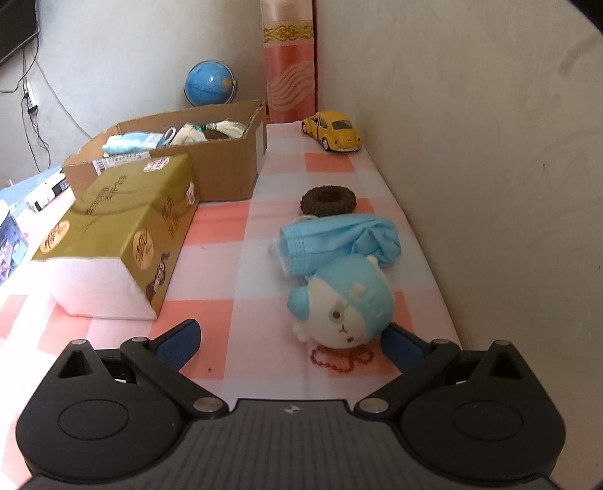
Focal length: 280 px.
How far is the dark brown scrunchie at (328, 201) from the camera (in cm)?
23.5
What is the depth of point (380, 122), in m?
0.28
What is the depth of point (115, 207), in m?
0.16
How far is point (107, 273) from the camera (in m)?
0.13
